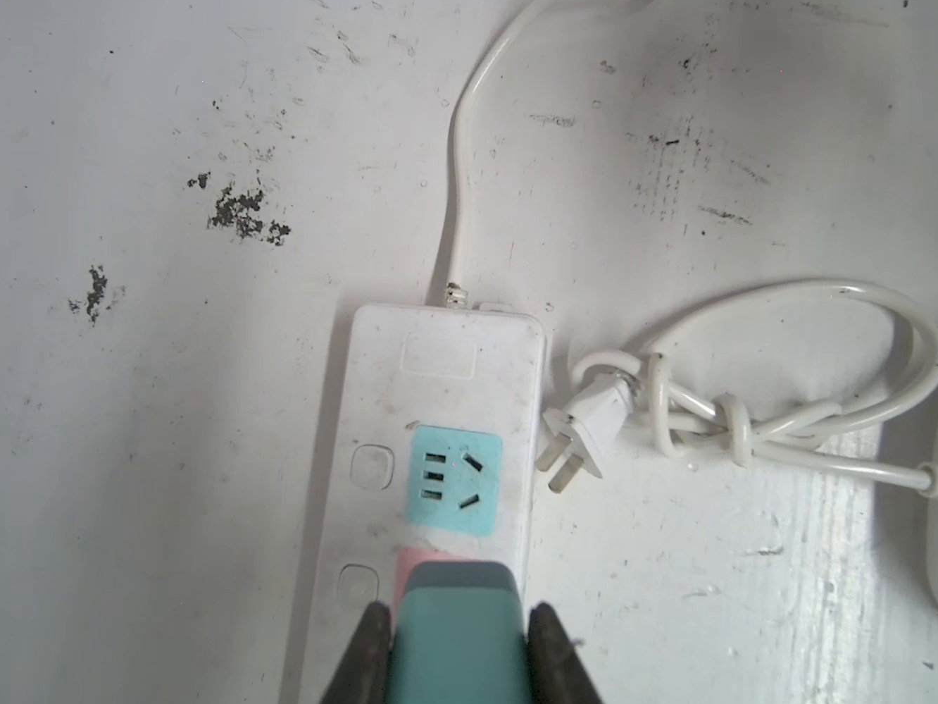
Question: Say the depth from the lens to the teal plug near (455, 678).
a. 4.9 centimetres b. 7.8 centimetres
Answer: b.

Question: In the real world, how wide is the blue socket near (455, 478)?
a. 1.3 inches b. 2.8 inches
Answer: a.

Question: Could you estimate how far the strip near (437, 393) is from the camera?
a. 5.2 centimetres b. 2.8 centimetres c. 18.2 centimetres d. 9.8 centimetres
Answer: c.

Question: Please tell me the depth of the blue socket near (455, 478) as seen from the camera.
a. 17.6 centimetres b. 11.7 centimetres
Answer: a.

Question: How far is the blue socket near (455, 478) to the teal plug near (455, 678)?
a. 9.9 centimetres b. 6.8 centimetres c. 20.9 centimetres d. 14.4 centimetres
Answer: a.

